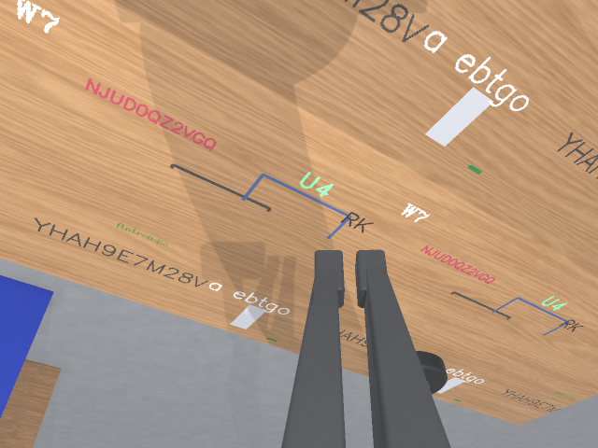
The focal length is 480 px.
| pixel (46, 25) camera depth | 11.2 in |
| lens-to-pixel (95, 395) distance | 92.7 in |
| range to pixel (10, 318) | 62.7 in |
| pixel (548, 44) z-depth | 11.5 in |
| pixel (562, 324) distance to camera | 20.6 in |
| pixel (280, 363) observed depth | 83.8 in |
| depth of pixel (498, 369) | 23.5 in |
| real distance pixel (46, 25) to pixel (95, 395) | 95.7 in |
